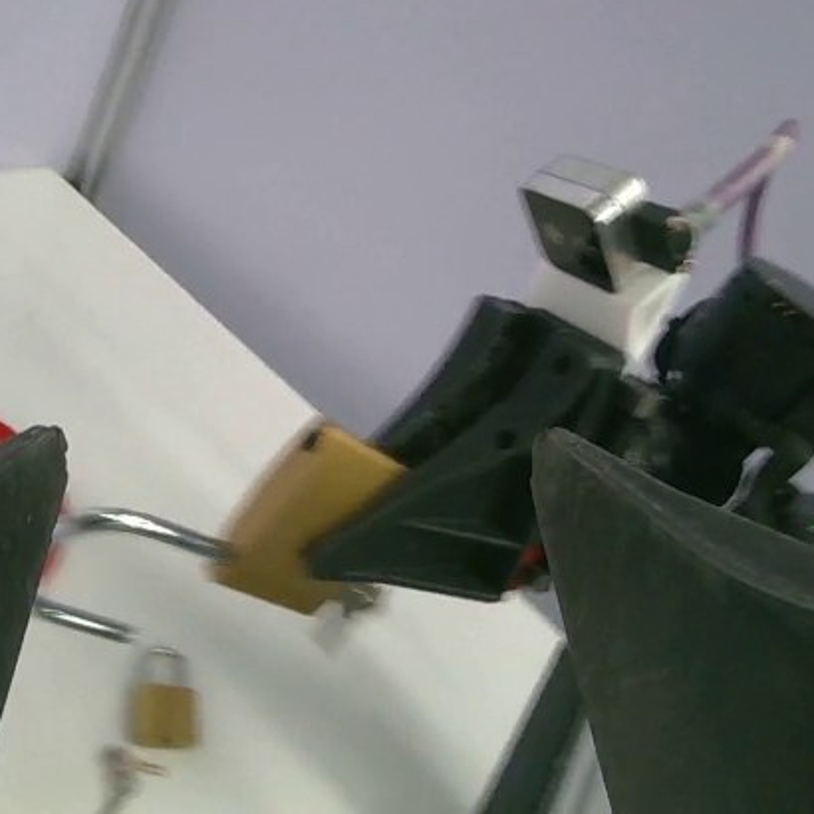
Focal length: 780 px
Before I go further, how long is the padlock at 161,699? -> roughly 0.060 m
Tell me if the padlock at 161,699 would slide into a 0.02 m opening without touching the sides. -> nope
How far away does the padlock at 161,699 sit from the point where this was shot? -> roughly 0.435 m
